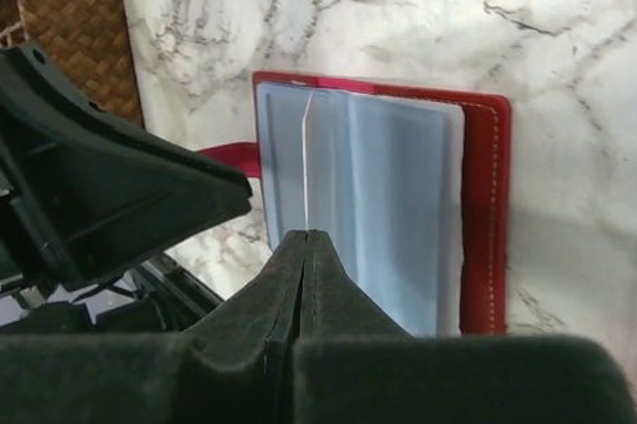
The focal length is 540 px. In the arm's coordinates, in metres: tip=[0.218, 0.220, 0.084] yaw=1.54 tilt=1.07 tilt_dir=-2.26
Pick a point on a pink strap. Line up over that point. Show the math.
Pink strap: pixel (240, 156)
Where the gripper would land: (454, 197)
Gap right in the picture ≈ -0.152 m
Gap up in the picture ≈ -0.020 m, ignoring height (the point only appears above the landing spot because of the viewpoint)
Picture right, in the arm's axes = (cos(yaw), sin(yaw)) = (cos(1.54), sin(1.54)) = (0.031, 1.000)
Picture up, in the arm's axes = (-sin(yaw), cos(yaw)) = (-1.000, 0.031)
Move = gap right × picture right + gap up × picture up = -0.152 × (0.031, 1.000) + (-0.020) × (-1.000, 0.031) = (0.015, -0.153) m
Target = tip + move = (0.218, 0.220) + (0.015, -0.153) = (0.233, 0.067) m
Distance to move = √(0.015² + (-0.153)²) = 0.154 m
Lined up to begin with (within 0.02 m)? 0.154 ≥ 0.02, so no
